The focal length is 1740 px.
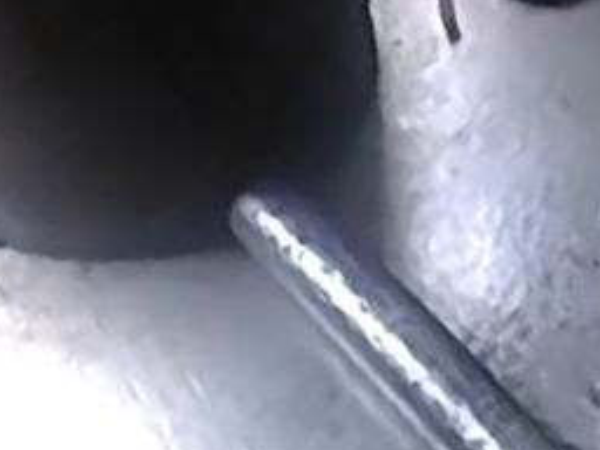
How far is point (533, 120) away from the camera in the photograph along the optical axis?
1.544 feet

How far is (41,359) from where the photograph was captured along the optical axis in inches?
17.81

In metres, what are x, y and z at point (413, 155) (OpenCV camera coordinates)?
(0.031, -0.019, 0.472)

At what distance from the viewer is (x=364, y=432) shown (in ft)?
1.379

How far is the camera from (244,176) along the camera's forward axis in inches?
17.62

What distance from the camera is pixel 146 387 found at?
1.448 feet

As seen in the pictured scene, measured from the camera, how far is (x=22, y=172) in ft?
1.465

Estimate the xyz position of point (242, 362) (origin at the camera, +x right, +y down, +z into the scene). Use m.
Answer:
(-0.014, 0.034, 0.440)

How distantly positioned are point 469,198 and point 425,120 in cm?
2.9

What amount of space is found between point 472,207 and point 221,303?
0.230ft

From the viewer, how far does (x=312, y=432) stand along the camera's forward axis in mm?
424

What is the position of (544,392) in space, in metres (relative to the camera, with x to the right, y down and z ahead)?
(0.059, 0.041, 0.423)

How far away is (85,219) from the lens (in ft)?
1.489

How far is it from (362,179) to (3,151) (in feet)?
0.305

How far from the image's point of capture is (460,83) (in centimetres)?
48.3
